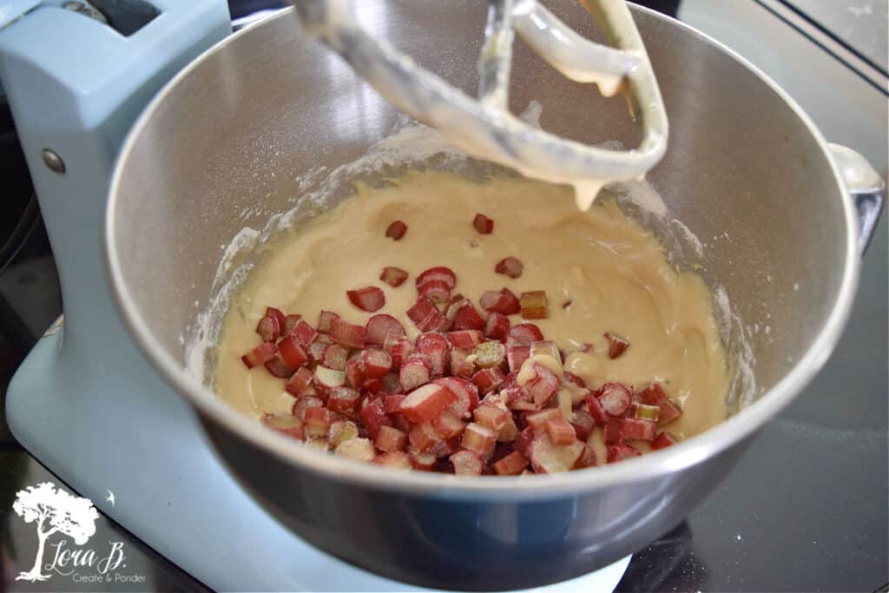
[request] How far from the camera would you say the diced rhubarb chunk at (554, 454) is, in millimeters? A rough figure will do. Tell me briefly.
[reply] 386 millimetres or so.
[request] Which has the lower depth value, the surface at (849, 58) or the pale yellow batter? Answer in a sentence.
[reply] The pale yellow batter is closer.
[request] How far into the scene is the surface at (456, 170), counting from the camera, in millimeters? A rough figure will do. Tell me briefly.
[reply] Around 472 millimetres.
